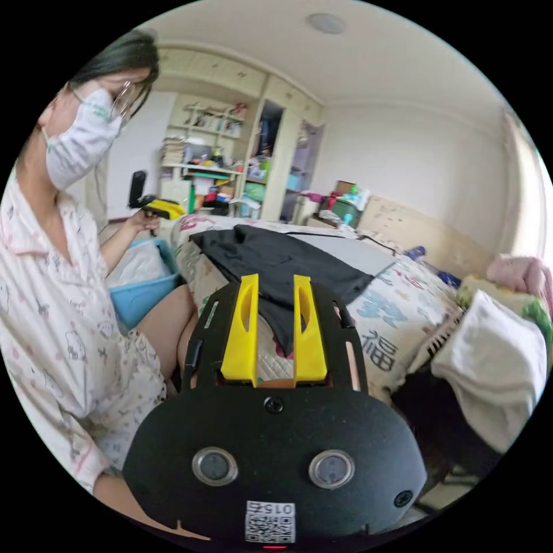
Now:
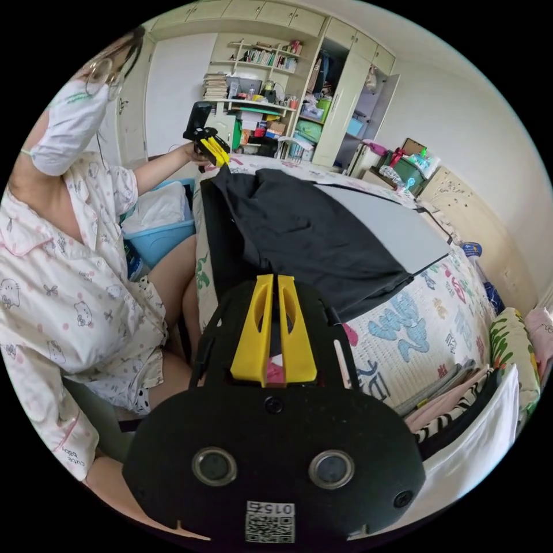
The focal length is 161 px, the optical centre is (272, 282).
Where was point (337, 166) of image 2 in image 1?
[283, 219]
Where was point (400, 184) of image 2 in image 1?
[339, 222]
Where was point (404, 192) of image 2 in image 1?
[344, 227]
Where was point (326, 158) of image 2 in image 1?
[271, 215]
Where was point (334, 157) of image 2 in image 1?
[278, 212]
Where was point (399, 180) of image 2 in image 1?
[338, 218]
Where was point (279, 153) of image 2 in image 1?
[231, 214]
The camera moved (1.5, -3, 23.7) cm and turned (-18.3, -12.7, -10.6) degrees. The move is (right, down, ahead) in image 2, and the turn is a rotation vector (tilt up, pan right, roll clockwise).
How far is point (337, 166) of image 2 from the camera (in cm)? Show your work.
In image 1: (283, 219)
Lens distortion: too large to triangulate
Depth by eye ≈ 424.9 cm
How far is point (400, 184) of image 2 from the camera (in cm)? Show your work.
In image 1: (339, 222)
Lens distortion: too large to triangulate
Depth by eye ≈ 227.9 cm
